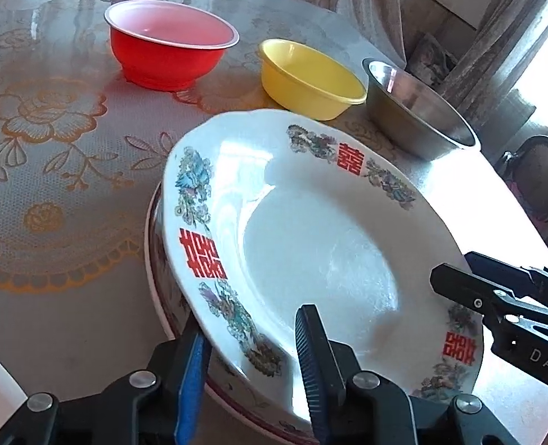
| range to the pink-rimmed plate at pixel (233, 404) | 106 millimetres. |
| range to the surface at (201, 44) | 286 millimetres. |
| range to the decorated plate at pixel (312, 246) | 195 millimetres. |
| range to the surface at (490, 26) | 1770 millimetres. |
